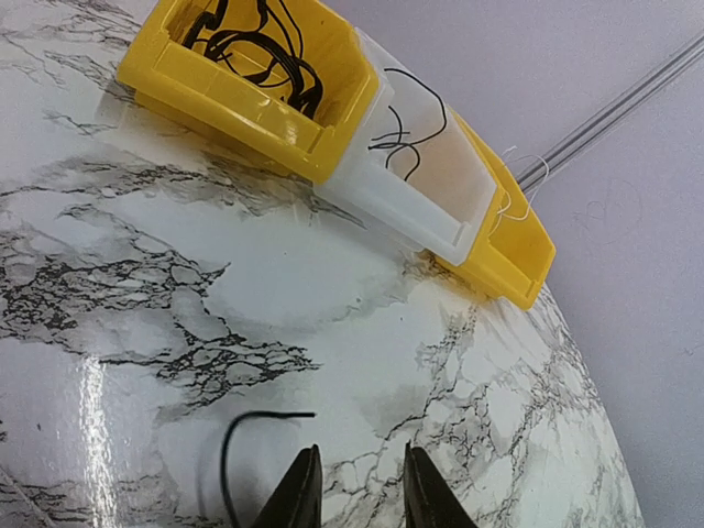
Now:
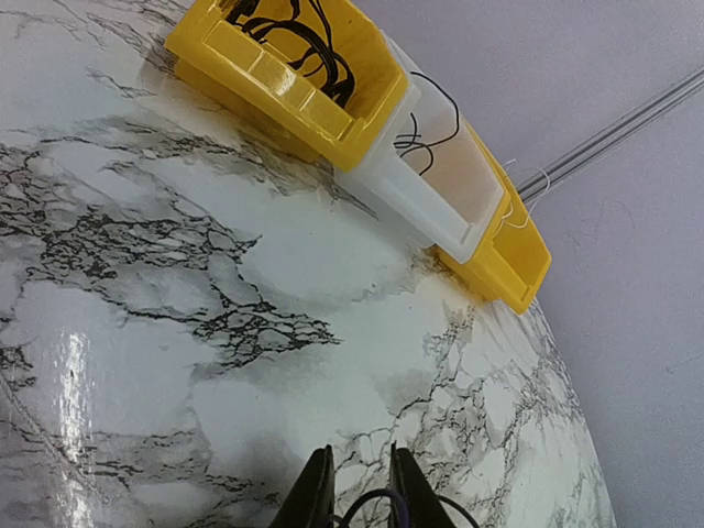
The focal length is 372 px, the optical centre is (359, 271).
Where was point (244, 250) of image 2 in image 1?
[210, 281]
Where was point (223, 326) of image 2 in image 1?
[188, 364]
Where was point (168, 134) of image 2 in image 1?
[129, 168]
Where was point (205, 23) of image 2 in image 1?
[154, 49]
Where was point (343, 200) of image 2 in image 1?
[324, 212]
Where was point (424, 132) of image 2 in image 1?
[411, 129]
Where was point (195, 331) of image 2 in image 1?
[158, 373]
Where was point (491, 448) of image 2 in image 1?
[496, 457]
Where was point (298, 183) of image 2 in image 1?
[272, 200]
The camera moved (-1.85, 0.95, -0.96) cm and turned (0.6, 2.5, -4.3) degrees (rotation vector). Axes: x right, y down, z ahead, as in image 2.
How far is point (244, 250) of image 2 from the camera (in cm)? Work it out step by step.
Same point in image 1: (210, 281)
Lens distortion: too large to triangulate
Depth by eye ≈ 14.8 cm
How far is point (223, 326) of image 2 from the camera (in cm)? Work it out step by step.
Same point in image 1: (188, 364)
Lens distortion: too large to triangulate
Depth by eye ≈ 12.1 cm
